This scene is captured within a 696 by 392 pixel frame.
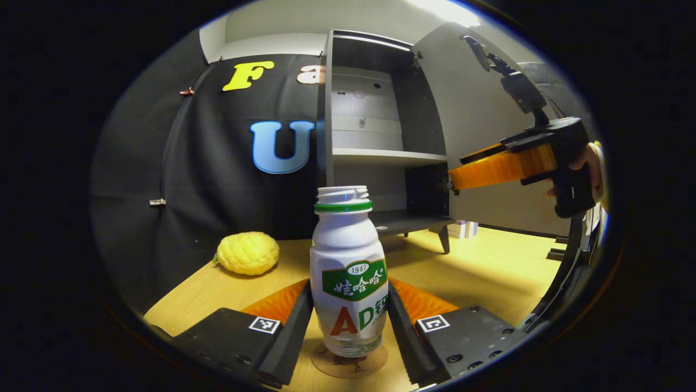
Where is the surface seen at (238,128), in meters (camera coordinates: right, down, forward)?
(-0.532, -0.387, 0.669)

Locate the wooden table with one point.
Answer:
[489, 272]

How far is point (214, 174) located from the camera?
2.114 ft

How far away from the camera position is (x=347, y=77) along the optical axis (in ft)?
2.059

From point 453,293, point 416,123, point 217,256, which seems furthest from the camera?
point 416,123

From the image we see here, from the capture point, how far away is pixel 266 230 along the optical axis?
2.402 ft

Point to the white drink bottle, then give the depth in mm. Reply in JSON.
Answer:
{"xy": [348, 272], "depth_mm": 94}

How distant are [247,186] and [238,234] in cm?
38.0

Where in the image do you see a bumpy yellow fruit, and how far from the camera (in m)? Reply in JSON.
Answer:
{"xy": [247, 253], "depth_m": 0.359}

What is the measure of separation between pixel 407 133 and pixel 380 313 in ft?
2.317

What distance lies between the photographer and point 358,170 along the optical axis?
0.643m

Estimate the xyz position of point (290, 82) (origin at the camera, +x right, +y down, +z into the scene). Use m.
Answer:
(-0.321, -0.741, 0.737)

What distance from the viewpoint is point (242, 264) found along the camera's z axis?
347 mm

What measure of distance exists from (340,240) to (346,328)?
81mm

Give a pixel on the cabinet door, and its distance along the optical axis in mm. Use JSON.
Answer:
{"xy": [478, 125], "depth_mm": 302}

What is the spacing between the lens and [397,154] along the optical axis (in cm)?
38.6

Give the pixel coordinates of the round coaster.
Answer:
(348, 363)

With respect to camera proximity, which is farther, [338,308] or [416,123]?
[416,123]

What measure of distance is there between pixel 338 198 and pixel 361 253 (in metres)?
0.041

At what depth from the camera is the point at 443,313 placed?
7.2 centimetres

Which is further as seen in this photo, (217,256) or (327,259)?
(217,256)

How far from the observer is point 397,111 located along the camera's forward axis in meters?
0.682
